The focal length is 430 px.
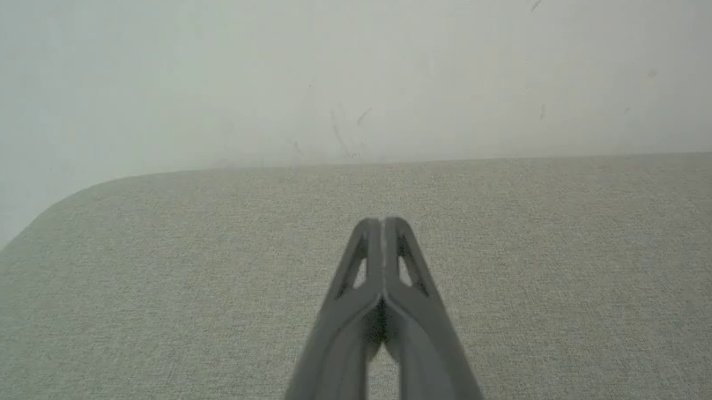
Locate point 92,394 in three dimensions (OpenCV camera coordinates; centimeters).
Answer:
(-14.7, 10.9, 26.1)

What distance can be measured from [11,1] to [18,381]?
455mm

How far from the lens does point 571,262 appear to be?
0.940ft

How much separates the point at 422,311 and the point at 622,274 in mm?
255

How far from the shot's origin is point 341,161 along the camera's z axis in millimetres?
606

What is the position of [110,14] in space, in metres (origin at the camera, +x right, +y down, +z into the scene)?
(-0.284, -0.214, 0.509)

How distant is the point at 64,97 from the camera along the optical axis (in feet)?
1.924

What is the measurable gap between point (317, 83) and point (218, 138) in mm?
165

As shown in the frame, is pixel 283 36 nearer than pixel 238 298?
No

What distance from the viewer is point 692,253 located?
0.922ft

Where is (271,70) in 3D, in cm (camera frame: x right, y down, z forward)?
(-10.3, -15.7, 53.4)

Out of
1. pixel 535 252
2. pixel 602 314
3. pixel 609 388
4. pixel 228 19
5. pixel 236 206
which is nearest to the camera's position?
pixel 609 388

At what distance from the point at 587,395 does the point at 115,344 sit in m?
0.274

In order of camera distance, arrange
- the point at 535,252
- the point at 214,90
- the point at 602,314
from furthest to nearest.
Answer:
the point at 214,90 > the point at 535,252 > the point at 602,314

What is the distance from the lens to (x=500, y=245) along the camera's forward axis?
12.18 inches

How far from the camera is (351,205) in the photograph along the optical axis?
14.99 inches

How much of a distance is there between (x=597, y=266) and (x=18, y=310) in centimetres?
40.6

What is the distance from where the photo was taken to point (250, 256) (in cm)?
33.6

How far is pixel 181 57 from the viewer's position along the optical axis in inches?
21.10

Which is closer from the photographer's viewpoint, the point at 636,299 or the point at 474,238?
the point at 636,299

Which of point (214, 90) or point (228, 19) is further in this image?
point (214, 90)

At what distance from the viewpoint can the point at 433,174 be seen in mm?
417

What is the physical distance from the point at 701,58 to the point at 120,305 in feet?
2.085
